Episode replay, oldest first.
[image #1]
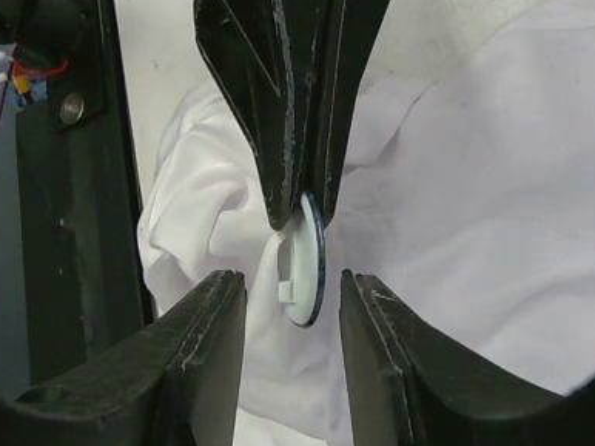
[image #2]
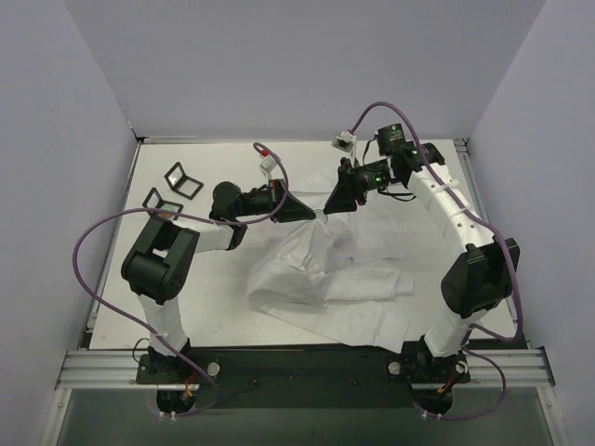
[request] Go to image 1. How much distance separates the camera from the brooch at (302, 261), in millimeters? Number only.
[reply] 173
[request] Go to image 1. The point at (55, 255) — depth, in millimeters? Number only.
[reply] 542
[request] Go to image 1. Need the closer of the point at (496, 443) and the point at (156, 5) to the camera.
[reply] point at (496, 443)
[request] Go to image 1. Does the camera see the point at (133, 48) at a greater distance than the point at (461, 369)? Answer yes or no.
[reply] Yes.
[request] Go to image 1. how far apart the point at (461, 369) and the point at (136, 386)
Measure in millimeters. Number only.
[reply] 44
